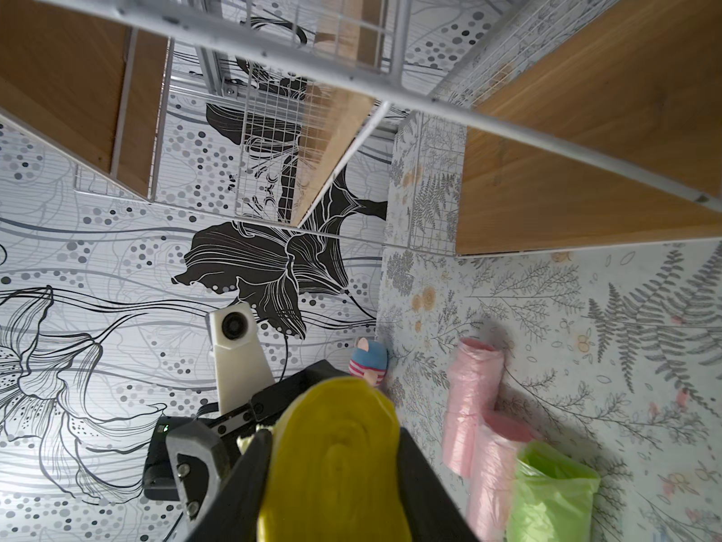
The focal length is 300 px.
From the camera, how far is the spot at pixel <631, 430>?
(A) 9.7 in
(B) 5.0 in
A
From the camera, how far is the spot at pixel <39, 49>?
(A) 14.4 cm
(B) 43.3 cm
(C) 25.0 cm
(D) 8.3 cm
A
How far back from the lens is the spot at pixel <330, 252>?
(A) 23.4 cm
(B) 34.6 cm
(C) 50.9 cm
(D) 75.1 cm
D
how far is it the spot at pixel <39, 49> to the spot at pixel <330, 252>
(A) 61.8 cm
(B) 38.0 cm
A
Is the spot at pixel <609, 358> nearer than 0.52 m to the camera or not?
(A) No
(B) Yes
B
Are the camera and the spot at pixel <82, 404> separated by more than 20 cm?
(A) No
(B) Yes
B
